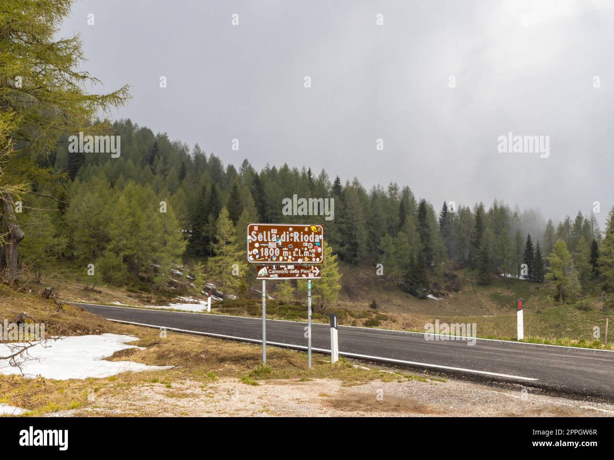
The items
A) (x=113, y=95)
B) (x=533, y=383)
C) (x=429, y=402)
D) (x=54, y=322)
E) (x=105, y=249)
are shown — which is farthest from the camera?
(x=105, y=249)

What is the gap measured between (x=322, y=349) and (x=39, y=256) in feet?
119

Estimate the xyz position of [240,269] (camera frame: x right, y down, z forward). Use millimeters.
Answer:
(-8272, 4839, 53304)

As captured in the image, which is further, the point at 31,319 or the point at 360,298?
the point at 360,298

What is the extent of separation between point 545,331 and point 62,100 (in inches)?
1739

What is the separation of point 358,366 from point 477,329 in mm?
31837

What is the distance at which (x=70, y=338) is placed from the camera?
1203 cm

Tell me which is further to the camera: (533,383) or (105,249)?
(105,249)

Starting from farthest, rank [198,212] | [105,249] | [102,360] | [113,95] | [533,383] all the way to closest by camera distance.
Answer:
[198,212]
[105,249]
[113,95]
[102,360]
[533,383]

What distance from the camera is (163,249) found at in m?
54.8

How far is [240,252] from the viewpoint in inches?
1868

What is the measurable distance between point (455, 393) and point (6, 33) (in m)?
16.5

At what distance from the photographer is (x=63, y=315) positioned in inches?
550

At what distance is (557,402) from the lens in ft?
21.5

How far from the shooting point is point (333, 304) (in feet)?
228

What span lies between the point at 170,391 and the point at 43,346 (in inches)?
218

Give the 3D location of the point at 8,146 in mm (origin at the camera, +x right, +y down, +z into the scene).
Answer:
(-6538, -1831, 9463)

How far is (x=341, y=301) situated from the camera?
73237 millimetres

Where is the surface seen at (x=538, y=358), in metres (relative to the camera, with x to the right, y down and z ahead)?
(5.64, 3.12, 10.49)

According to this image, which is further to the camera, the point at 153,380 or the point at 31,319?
the point at 31,319

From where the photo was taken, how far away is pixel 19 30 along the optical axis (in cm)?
1391

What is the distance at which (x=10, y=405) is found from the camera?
5.77m

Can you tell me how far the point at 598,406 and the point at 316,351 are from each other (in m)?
6.87
